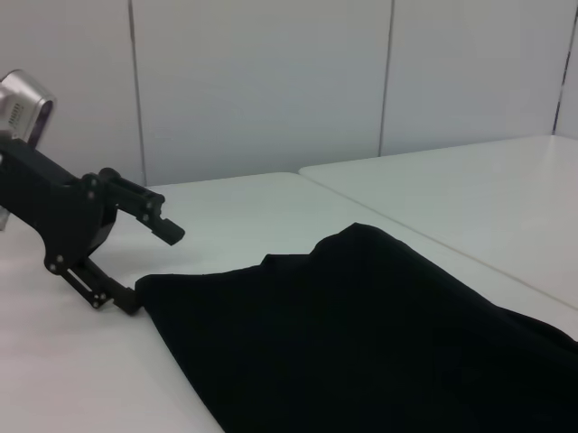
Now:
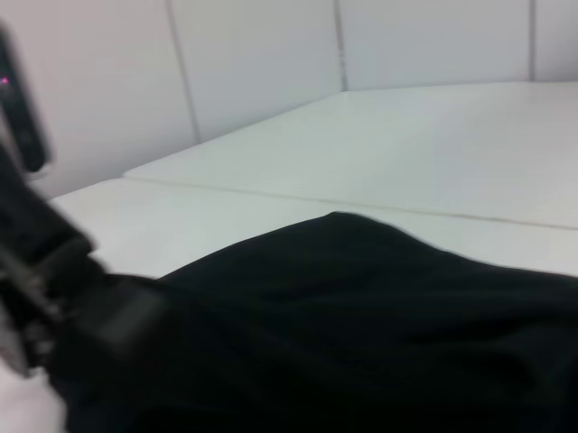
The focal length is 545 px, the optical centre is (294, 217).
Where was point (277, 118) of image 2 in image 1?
[469, 149]
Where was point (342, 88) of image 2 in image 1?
[551, 131]
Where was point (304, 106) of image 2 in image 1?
[503, 143]
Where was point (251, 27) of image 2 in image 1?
[472, 48]
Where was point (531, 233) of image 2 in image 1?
out of view
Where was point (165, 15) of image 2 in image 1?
[387, 21]
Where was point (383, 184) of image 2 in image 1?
out of view
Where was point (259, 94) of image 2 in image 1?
[458, 119]
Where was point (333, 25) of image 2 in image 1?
[564, 62]
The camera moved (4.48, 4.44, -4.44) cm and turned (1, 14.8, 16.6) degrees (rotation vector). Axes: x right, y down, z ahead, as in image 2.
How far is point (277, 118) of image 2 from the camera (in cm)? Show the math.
Same point in image 1: (469, 149)
Lens distortion: small
Corrected for the turn = (469, 149) rotated by (-1, -14.8, -16.6) degrees = (300, 136)
Disparity in x = 300 - 277 = 23 px
Pixels from centre = 300 - 294 = 6 px
Depth = (focal length · move right - pixels from centre · move ahead) / disparity = (545 · 4.48 - 6 · (-4.44)) / 23 = (2441.6 - (-26.64)) / 23 = 2468.24 / 23 = 107.3 cm
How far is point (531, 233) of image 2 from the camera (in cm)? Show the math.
Same point in image 1: out of view, so can't triangulate
Estimated depth ≈ 41.9 cm
